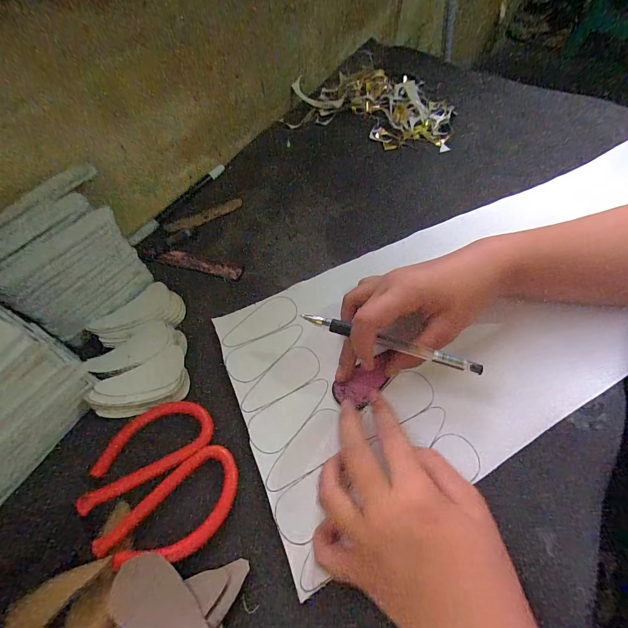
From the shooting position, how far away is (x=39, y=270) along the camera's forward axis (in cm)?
23.1

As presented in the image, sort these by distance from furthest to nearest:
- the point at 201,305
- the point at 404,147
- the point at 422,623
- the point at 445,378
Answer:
1. the point at 404,147
2. the point at 201,305
3. the point at 445,378
4. the point at 422,623

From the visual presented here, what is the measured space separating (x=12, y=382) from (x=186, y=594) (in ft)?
0.531

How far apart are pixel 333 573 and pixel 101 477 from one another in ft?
0.550

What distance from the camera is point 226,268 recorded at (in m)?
0.320

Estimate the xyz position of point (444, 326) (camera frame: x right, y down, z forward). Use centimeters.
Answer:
(9.7, 0.9, 23.7)

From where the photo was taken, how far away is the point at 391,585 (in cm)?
17.3

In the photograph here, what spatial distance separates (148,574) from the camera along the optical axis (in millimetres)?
191

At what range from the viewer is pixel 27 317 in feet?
0.784

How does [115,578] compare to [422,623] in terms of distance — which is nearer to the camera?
[422,623]

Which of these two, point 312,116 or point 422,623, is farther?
point 312,116

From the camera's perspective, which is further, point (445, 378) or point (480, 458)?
point (445, 378)

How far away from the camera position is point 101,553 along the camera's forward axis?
0.647ft

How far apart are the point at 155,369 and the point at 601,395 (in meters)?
0.351

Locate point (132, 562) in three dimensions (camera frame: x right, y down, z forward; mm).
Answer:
(-110, 151, 193)

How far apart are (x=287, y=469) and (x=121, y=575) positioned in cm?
11.2

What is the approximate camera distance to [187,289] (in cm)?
30.5

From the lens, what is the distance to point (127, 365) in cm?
26.2

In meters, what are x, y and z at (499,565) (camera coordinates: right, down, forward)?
(0.095, 0.129, 0.164)

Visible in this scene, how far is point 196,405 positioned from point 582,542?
0.280 m

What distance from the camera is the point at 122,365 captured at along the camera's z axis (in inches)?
10.31

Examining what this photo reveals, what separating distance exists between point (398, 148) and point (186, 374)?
0.371m

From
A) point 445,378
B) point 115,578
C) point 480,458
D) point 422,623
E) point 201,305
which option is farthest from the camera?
point 201,305
